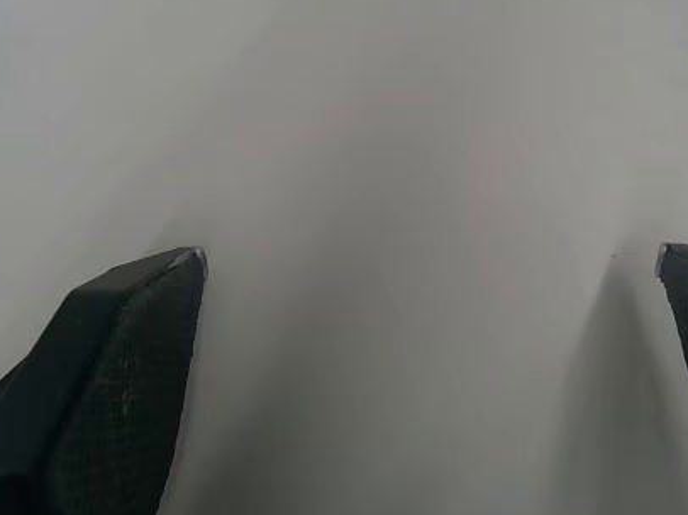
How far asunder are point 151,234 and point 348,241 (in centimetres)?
3.2

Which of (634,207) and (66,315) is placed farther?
(634,207)

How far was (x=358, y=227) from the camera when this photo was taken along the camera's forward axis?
0.368 feet

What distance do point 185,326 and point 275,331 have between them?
0.65 inches

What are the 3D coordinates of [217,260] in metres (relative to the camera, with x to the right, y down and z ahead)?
(-0.020, 0.000, 0.109)

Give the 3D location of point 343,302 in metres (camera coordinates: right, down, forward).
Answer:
(0.000, 0.007, 0.107)

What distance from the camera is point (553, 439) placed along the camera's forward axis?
100 millimetres

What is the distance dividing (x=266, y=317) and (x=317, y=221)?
0.019 meters

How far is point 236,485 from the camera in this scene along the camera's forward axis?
0.309 feet

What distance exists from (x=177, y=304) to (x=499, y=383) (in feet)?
0.162

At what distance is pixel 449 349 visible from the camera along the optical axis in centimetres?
10.5

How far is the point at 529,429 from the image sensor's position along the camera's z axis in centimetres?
10.0

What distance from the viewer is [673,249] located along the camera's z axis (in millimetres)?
92

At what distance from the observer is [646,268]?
11.0 centimetres

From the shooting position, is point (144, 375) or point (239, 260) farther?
point (239, 260)

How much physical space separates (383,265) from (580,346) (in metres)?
0.034

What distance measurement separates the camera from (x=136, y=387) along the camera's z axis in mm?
77

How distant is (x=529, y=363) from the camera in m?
0.104

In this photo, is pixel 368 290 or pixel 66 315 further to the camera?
pixel 368 290

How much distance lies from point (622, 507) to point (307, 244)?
0.201 feet

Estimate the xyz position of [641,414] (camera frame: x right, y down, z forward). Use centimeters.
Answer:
(4.5, 2.4, 10.1)
